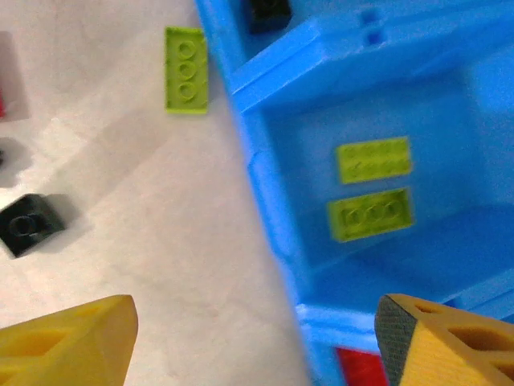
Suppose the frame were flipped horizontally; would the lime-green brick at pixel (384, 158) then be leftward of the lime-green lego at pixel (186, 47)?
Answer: yes
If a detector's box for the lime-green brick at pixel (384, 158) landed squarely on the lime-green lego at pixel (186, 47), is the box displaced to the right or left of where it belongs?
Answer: left
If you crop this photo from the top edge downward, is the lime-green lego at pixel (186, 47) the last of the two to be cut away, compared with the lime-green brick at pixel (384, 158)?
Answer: no
